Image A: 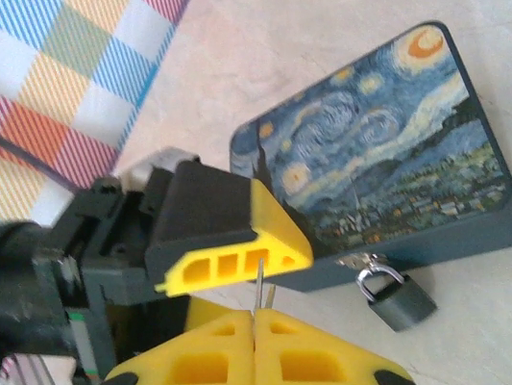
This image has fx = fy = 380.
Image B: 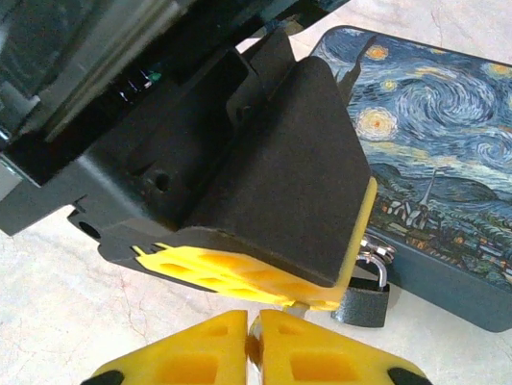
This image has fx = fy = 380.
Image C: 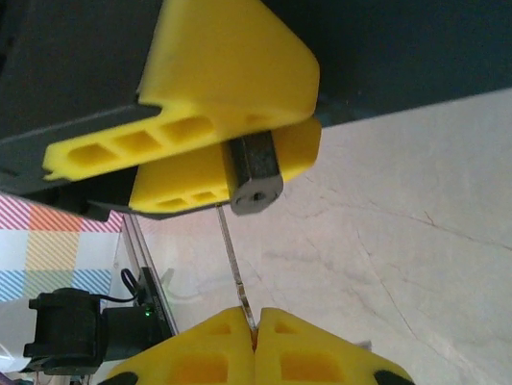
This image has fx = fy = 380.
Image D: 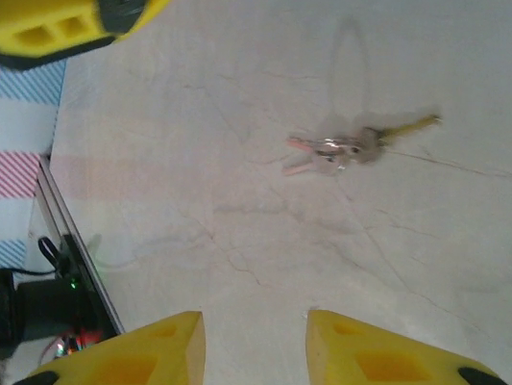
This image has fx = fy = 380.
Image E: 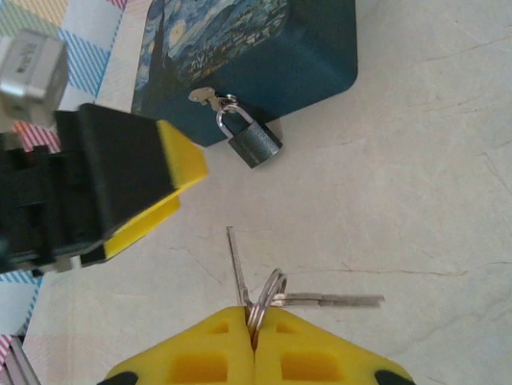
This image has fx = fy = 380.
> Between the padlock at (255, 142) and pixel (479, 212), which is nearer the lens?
pixel (479, 212)
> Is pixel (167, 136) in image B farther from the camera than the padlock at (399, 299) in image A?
no
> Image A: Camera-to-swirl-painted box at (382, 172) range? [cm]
21.4
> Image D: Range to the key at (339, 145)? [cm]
17.5
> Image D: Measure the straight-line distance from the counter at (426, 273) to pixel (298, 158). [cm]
8.2
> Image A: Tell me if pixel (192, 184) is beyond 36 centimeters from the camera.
no
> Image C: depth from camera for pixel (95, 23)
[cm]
6.9
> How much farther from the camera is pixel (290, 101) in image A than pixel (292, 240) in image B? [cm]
20.9
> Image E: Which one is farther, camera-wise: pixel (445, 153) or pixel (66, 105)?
pixel (66, 105)
